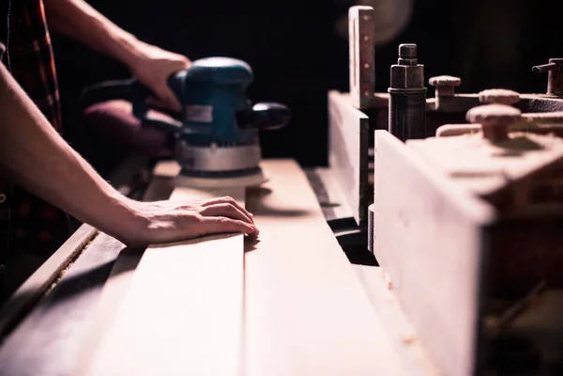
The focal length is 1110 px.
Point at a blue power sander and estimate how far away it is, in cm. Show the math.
Position in the image: (216, 123)
Opposite edges: (188, 69), (248, 185)
Span in pixels = sqrt((248 - 188)^2 + (185 - 69)^2) = 131 px
Actual span ≈ 19.0 cm
Depth = focal length * actual span / span in pixels = 1110 * 19.0 / 131 = 161.0 cm
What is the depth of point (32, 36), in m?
1.554
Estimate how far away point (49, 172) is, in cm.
121.8
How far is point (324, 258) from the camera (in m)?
1.284
